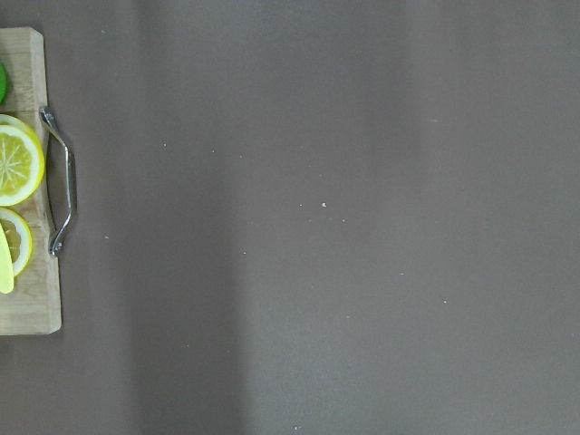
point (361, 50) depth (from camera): 327 millimetres
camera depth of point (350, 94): 329 millimetres
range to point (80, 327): 341 millimetres
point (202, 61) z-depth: 331 millimetres
